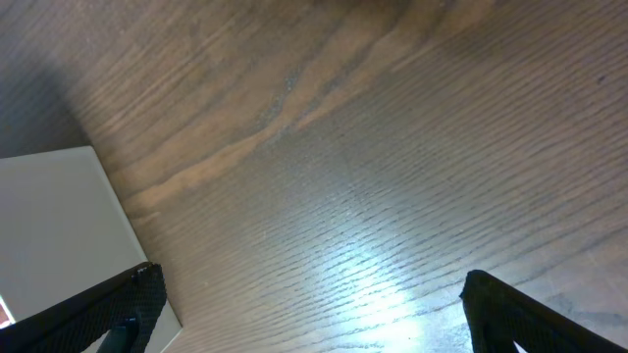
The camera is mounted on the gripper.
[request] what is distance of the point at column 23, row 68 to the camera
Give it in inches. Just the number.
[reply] 11
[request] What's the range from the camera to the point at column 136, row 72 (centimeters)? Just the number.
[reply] 25
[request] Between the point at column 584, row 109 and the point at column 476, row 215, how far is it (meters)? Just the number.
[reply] 0.09
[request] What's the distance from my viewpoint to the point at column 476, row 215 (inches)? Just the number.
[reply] 8
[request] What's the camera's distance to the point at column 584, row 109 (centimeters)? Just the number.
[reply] 18
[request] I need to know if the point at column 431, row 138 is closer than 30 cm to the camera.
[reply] Yep
